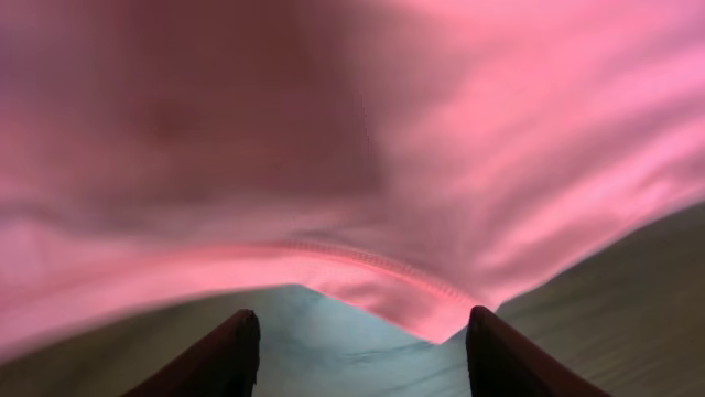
pixel (286, 281) z distance from camera	5.8 inches
range pixel (53, 358) to pixel (583, 45)	9.7 inches
distance from camera to pixel (322, 147)	5.4 inches
pixel (583, 45) camera range	5.7 inches
pixel (670, 306) z-depth	7.1 inches
